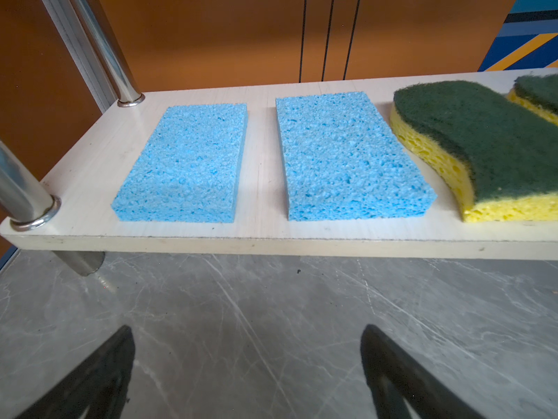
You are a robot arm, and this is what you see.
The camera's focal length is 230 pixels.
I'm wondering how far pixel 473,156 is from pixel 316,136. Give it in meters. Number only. 0.085
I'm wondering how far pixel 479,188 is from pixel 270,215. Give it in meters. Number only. 0.106
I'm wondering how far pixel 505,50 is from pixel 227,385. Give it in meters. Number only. 0.551
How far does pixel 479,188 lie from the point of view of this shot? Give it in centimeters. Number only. 13.1
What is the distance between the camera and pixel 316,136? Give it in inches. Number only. 6.6
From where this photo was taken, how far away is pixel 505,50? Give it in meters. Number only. 0.396
